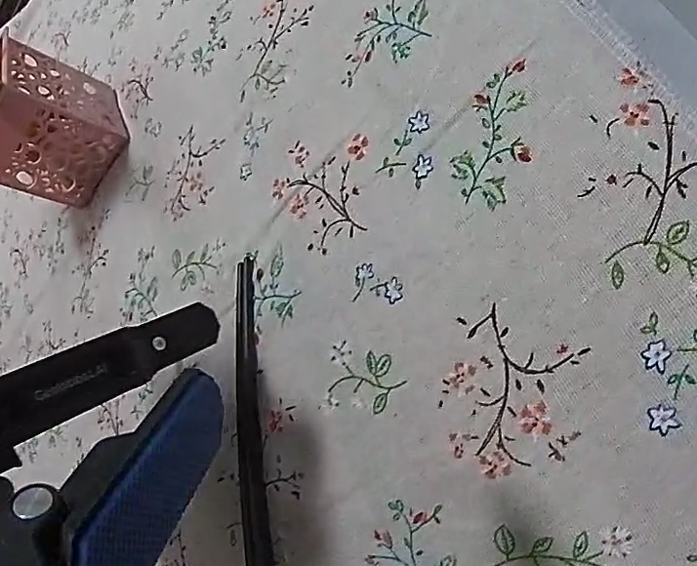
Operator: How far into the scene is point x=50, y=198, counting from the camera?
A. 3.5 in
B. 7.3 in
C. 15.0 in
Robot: C. 15.0 in
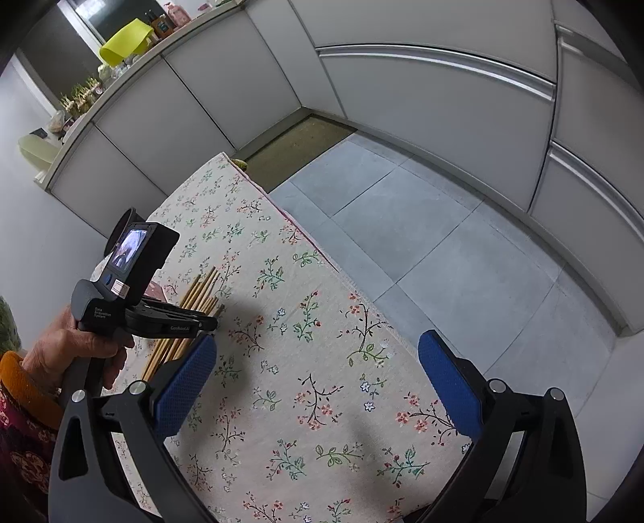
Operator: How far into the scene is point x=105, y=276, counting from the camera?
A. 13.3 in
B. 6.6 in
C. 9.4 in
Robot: B. 6.6 in
